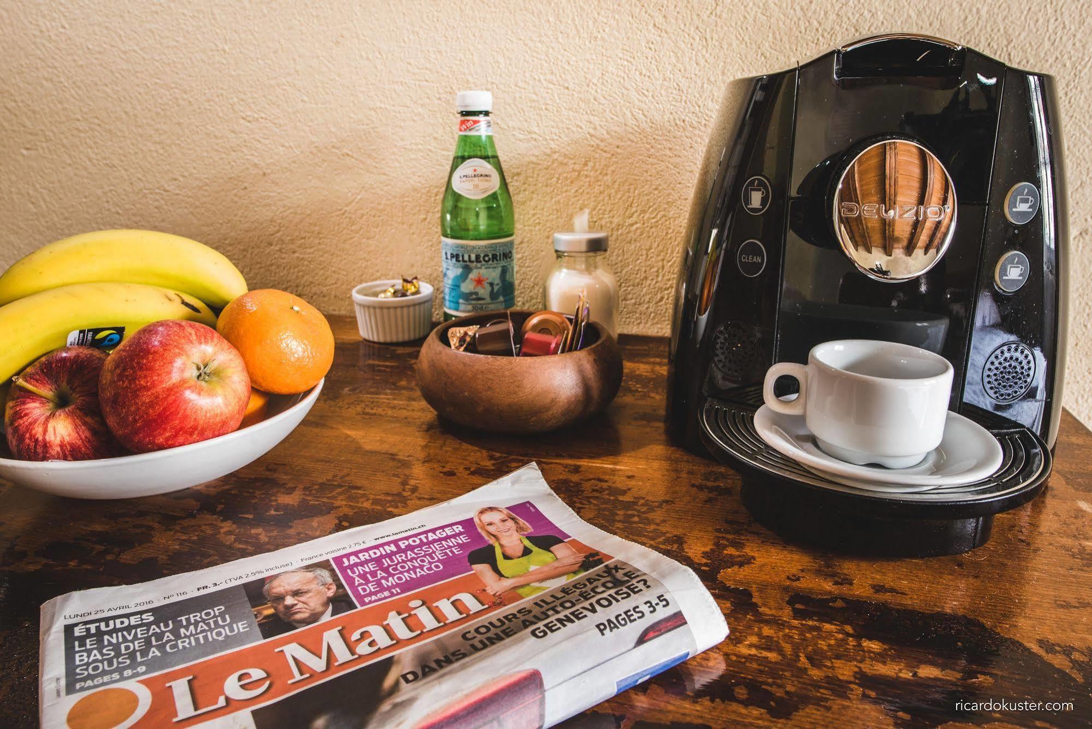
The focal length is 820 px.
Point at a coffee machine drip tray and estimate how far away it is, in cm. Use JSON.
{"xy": [861, 507], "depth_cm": 38.7}
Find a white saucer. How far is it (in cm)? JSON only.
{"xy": [930, 473], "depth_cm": 42.0}
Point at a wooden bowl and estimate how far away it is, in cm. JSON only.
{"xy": [518, 380], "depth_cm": 52.0}
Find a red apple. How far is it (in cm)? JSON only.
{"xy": [172, 386], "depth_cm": 44.5}
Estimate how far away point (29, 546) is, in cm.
42.9
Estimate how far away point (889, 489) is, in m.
0.391
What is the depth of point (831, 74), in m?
0.462
